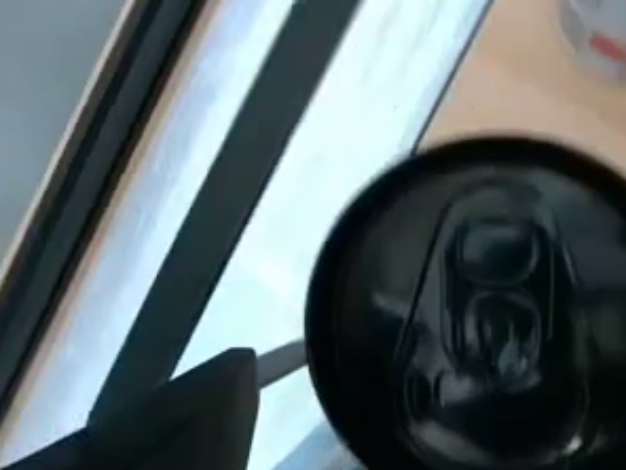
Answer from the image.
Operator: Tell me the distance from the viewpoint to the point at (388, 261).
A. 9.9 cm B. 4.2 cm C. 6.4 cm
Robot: A. 9.9 cm
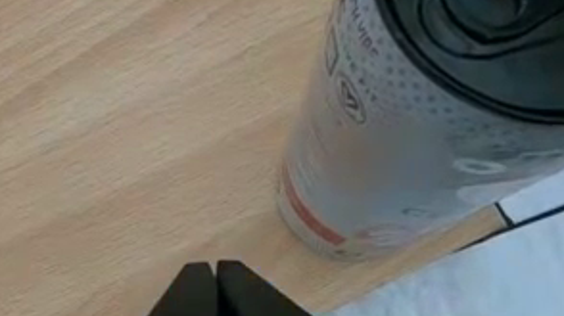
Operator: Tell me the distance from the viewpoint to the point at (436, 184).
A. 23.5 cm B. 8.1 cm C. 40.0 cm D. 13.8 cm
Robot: D. 13.8 cm
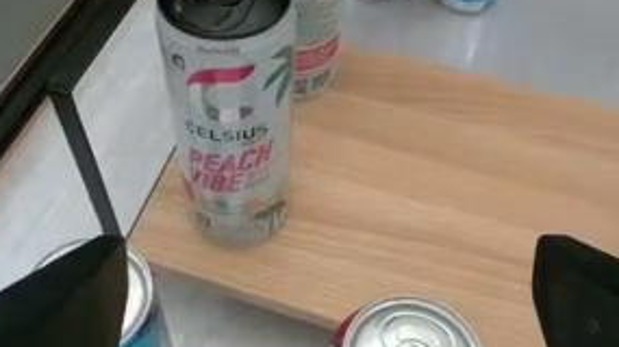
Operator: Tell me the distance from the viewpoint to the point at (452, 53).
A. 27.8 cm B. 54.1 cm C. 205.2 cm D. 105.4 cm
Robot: B. 54.1 cm
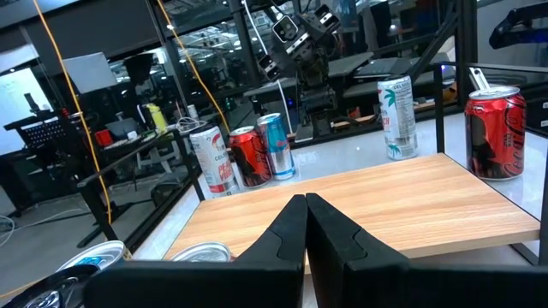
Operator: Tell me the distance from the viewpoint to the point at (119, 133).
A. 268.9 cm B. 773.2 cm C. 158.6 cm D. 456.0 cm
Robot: A. 268.9 cm
